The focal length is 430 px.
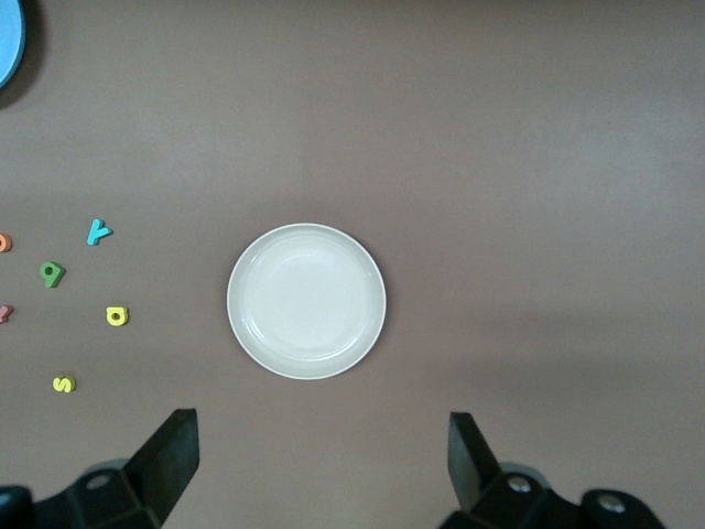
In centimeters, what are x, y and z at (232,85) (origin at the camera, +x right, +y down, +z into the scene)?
(-15.2, -22.4, 52.6)

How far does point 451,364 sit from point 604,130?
349 mm

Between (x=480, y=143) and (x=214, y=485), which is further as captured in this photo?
(x=214, y=485)

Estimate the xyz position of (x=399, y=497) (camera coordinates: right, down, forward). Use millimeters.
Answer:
(61, 320, 586)

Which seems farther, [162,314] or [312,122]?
[162,314]

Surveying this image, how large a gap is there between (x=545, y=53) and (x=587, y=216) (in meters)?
0.205

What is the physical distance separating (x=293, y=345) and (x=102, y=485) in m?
0.459

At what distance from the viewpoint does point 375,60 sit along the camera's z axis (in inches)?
20.38

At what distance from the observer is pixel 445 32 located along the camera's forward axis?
51.1 centimetres

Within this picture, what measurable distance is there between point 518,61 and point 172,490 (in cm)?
55.9

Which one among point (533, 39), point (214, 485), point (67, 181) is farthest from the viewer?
point (214, 485)

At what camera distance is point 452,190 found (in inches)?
21.01

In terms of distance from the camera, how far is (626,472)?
571 mm

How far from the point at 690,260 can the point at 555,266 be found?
0.169 meters

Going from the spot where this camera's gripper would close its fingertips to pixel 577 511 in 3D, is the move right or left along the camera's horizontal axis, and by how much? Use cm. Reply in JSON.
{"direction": "right", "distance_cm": 6.3}

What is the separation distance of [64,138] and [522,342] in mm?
647

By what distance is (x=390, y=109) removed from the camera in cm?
52.4

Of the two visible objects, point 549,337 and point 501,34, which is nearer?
point 501,34

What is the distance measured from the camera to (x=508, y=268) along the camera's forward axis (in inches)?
21.39

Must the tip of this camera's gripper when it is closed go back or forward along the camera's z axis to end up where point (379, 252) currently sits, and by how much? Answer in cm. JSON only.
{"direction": "forward", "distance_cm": 38.2}

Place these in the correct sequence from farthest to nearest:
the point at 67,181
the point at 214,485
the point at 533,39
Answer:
the point at 214,485 > the point at 67,181 > the point at 533,39

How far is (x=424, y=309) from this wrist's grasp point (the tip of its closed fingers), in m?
0.402

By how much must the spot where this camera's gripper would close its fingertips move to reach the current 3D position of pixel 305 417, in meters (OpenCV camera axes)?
(-0.056, 0.145, 0.413)

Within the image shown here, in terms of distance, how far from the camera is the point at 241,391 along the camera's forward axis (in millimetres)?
576

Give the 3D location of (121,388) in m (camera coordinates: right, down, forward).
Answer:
(-0.321, 0.168, 0.581)

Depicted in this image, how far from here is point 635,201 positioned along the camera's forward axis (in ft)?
1.732

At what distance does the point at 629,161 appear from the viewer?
0.523 meters
